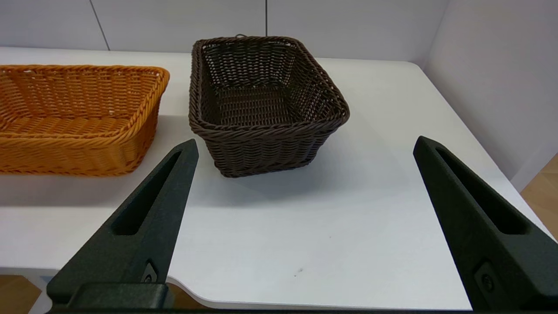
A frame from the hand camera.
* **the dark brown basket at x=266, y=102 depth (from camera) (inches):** 21.1
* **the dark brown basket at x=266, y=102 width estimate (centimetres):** 20.0
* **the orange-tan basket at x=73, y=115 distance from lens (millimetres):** 474
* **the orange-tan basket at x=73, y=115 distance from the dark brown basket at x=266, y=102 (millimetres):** 332
